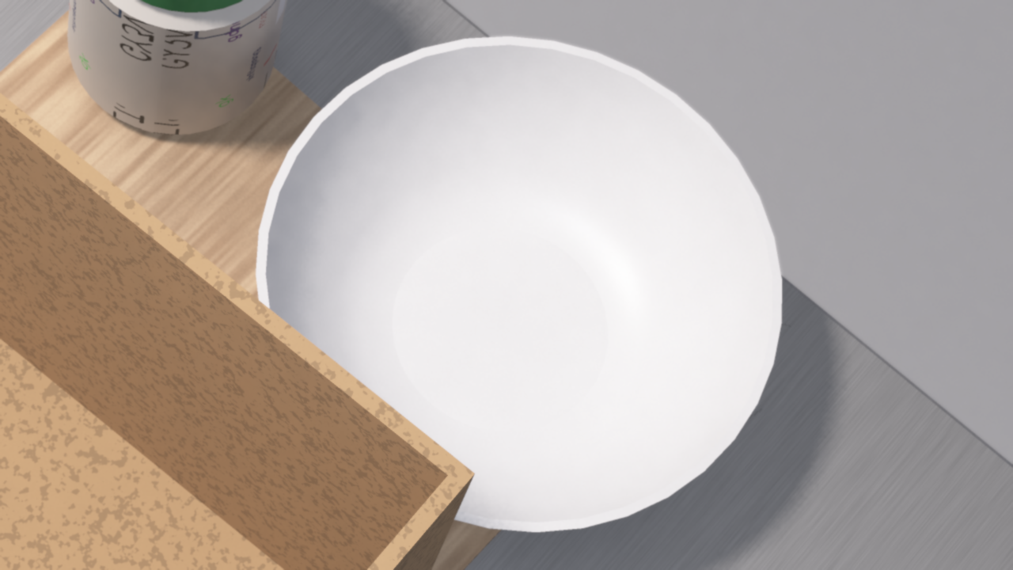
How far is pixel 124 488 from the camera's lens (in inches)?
40.37

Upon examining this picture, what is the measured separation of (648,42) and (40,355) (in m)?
1.174

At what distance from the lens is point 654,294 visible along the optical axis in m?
1.067

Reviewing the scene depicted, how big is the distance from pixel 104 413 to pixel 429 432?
10.3 centimetres

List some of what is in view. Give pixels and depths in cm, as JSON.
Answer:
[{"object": "bowl", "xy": [531, 272], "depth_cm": 107.0}]

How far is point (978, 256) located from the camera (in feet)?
7.009

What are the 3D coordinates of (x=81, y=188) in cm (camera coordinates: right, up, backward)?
(-11.5, 2.6, -88.6)

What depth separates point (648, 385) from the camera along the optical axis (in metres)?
1.055

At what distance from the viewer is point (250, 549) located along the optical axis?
1.024 metres

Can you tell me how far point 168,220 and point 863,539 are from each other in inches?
9.72

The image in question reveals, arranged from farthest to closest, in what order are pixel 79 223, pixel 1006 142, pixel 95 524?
1. pixel 1006 142
2. pixel 95 524
3. pixel 79 223

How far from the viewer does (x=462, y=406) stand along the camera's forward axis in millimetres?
1049

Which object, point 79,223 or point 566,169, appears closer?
point 79,223

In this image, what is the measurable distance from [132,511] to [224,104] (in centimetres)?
13.5

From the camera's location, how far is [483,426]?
3.436 ft

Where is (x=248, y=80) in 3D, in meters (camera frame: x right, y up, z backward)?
(-0.083, 0.065, -1.050)

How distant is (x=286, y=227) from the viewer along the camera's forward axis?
1025 millimetres

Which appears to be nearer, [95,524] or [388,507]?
[388,507]
